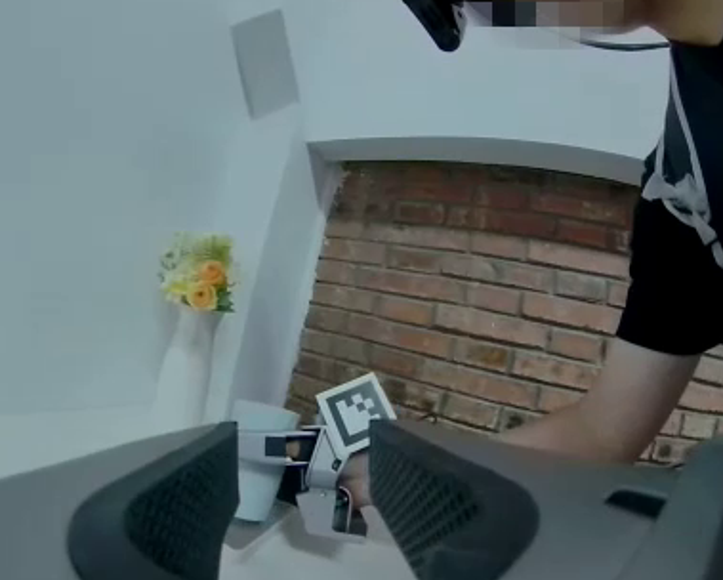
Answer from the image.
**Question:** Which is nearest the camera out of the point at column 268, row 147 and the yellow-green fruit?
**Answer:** not in frame

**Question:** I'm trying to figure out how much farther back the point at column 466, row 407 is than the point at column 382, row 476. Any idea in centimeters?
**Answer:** 45.9

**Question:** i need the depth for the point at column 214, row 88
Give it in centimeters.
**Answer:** 48.4

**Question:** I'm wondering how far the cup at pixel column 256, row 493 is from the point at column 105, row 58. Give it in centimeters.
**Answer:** 64.9

